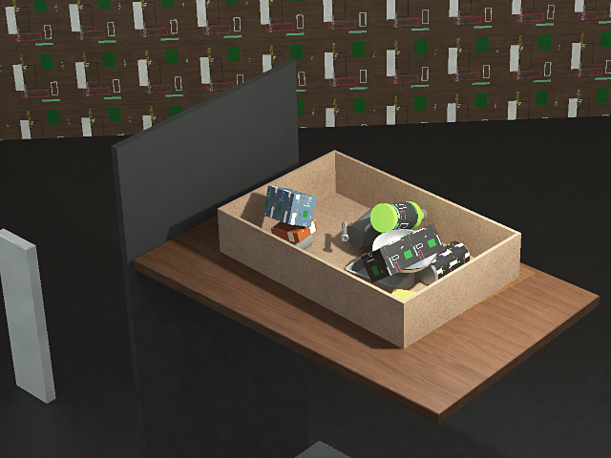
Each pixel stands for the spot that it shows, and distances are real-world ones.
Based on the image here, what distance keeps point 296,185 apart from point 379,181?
0.206 meters

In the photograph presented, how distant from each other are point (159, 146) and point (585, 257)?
2.234m

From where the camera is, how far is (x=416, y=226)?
12.761 ft

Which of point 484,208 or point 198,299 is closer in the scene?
point 198,299

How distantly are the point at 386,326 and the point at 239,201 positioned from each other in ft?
1.801

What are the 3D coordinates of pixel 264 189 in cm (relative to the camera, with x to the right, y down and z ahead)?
(-9.9, -9.6, 398.9)

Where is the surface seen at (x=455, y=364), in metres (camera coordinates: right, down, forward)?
(0.325, 0.292, 3.541)

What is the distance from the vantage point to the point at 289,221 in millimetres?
3820

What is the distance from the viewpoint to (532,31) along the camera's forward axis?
20.951ft

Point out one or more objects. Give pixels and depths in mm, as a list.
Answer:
- bottle (397, 216): 3803 mm
- can (445, 262): 3784 mm

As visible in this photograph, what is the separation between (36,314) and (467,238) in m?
1.547

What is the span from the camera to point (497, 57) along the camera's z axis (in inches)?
253.53

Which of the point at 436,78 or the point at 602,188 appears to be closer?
the point at 602,188

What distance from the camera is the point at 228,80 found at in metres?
6.450

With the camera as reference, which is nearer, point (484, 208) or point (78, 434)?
point (78, 434)

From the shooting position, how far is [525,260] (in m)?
5.672

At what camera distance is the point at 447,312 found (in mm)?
3665

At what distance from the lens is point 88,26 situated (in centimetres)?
631.1
